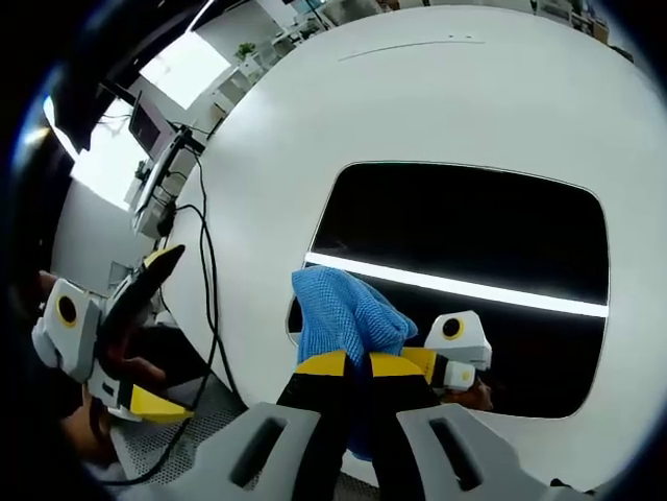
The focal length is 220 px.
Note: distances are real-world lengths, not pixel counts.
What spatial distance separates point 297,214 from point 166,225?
0.483 meters

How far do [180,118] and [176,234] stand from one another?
4.260 meters

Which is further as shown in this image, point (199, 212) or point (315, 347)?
point (199, 212)

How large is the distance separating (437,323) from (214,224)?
12.55 inches

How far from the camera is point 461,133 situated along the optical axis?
15.4 centimetres

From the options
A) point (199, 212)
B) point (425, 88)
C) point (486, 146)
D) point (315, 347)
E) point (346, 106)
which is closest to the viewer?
point (315, 347)

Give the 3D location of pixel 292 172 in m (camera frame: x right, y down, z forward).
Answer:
(-0.061, -0.094, 0.236)

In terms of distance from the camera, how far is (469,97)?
16.2cm

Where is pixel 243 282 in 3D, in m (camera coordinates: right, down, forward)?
(-0.108, 0.029, 0.214)

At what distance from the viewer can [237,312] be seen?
0.677 ft

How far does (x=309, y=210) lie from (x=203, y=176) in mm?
386

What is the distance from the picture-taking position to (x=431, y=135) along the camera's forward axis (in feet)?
0.548

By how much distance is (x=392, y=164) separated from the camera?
170mm

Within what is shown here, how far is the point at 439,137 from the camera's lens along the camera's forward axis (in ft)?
0.535

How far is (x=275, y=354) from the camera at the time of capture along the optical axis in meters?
0.168

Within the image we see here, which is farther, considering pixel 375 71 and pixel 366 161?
pixel 375 71

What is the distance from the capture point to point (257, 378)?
0.554 feet

